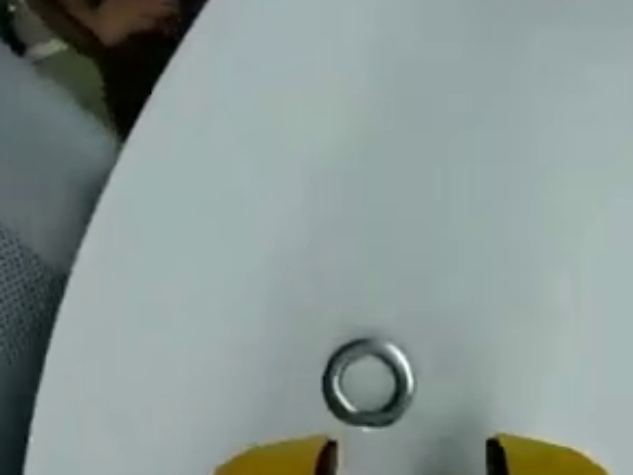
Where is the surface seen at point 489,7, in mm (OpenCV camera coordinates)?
(97, -136, 236)

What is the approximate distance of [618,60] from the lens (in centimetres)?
21.3

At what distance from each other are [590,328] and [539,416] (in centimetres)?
4.4

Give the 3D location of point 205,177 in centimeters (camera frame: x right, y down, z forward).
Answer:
(-5.5, -2.9, 22.2)

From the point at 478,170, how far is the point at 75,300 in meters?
0.20

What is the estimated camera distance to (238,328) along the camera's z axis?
7.63 inches

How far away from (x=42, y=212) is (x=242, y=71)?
0.436ft

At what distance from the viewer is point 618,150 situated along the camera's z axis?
0.637ft

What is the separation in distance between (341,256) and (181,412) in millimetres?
98

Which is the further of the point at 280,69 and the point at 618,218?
the point at 280,69

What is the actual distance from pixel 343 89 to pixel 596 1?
7.05 inches

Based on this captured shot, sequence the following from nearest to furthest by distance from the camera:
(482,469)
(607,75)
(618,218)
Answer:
(482,469), (618,218), (607,75)

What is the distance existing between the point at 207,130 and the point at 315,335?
4.63 inches

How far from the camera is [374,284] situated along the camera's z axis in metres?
0.19

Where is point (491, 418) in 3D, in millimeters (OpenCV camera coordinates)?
(67, 73, 165)

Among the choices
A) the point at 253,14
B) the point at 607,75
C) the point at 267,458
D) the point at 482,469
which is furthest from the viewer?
the point at 253,14

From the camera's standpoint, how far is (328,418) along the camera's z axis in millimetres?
175

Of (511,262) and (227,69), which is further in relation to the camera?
(227,69)

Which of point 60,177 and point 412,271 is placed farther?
point 60,177

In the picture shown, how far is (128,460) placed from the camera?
18.0 centimetres

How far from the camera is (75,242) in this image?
0.772ft

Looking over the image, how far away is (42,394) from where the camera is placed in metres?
0.20

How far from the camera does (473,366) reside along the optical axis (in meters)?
0.17
